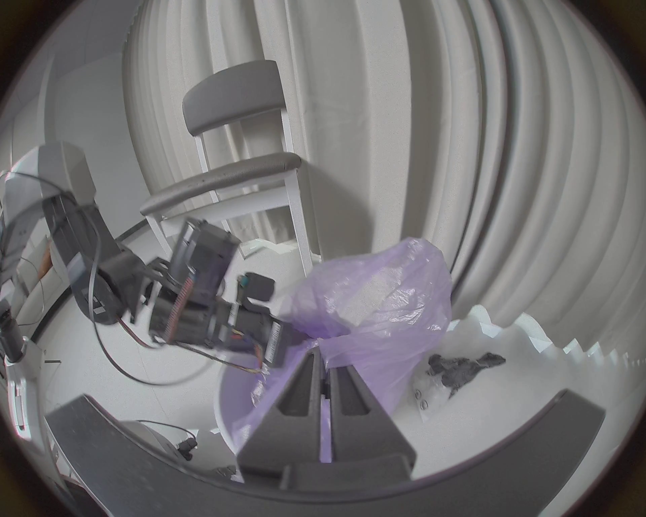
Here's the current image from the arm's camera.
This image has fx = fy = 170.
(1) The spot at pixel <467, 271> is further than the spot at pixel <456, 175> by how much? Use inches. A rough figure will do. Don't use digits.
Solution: Four inches
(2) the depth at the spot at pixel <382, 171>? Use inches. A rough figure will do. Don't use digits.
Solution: Fourteen inches
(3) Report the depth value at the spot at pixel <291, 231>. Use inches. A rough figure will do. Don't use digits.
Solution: Thirty-three inches
